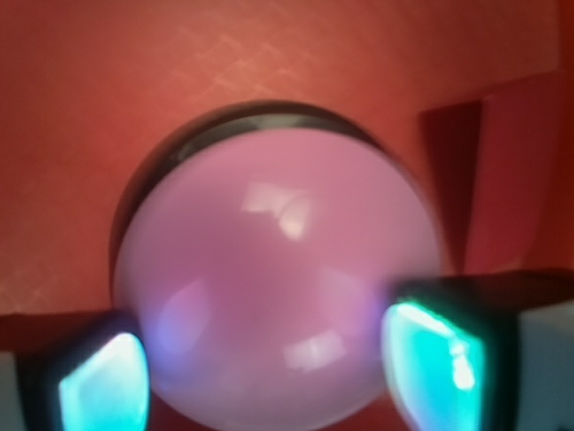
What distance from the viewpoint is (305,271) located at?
0.237 ft

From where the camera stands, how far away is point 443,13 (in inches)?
4.66

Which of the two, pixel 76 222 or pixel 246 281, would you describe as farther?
pixel 76 222

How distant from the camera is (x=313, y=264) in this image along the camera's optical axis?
0.237ft

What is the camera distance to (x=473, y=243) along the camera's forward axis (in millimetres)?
118

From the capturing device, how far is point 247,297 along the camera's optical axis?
0.232 feet

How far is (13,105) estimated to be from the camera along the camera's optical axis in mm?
97

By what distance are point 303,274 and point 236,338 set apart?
0.83 inches

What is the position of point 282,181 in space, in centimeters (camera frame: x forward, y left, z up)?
(7.0, 0.1, 0.8)

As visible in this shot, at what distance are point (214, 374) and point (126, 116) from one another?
85mm

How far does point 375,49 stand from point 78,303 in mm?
141

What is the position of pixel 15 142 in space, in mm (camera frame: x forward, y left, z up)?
(98, 93, 25)

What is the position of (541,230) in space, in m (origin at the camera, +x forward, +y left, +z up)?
(0.126, -0.102, -0.006)

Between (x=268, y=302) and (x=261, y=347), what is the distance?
11 mm

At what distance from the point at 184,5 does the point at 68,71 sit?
0.045 meters

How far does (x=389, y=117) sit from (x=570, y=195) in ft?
0.257

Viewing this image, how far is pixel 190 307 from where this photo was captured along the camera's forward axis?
0.228 ft

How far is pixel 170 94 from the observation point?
0.344 ft

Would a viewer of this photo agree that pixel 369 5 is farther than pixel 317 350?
Yes

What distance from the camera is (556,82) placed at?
4.96 inches

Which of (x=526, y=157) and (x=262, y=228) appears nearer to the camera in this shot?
(x=262, y=228)
